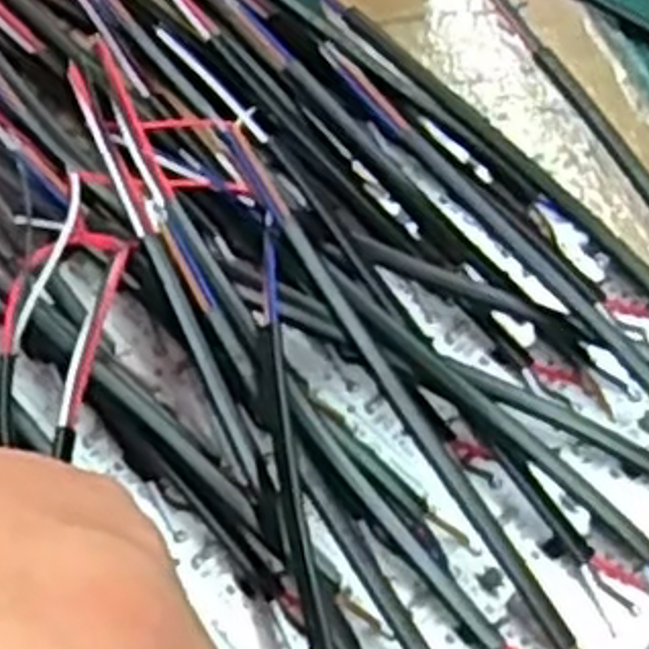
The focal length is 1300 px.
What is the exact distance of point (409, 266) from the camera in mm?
296

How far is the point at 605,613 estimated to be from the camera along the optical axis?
0.27 m

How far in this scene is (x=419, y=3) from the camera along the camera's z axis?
14.24 inches

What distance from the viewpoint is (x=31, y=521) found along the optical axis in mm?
209

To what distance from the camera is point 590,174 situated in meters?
0.32

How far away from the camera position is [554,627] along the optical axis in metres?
0.26

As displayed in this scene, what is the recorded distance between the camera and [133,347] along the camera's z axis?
31.5 cm
